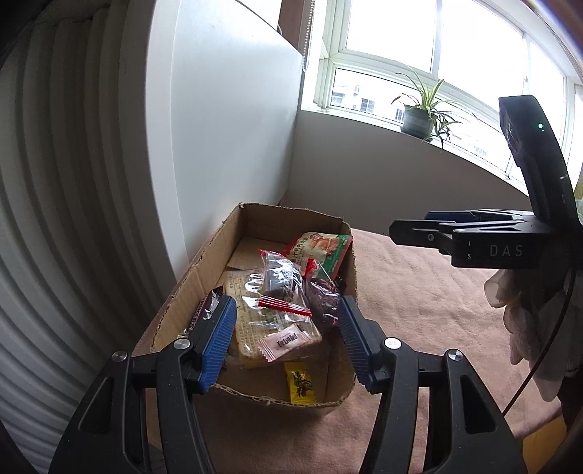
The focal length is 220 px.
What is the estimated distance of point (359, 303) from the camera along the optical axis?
0.930 ft

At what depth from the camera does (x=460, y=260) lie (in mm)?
91

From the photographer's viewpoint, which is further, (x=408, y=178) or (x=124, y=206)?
(x=408, y=178)

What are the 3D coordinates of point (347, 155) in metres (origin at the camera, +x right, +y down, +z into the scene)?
(0.209, -0.302, 0.724)

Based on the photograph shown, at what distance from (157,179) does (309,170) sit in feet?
2.221

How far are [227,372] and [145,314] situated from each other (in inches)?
10.28

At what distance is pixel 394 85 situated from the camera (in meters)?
1.076

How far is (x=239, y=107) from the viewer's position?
30.6cm

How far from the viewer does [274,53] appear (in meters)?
0.351

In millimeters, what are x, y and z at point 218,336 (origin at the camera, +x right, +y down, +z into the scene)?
(-30, 41, 88)

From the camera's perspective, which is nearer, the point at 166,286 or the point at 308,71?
the point at 166,286

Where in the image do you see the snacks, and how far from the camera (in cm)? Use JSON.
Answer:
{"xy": [277, 306], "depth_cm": 20.0}

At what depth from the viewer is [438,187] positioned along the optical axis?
684mm

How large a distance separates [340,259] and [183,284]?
18.1 centimetres

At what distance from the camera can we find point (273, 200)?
2.267 ft

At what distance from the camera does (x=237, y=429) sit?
0.146 m

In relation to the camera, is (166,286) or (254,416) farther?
(166,286)

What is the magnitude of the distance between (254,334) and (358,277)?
0.193 m
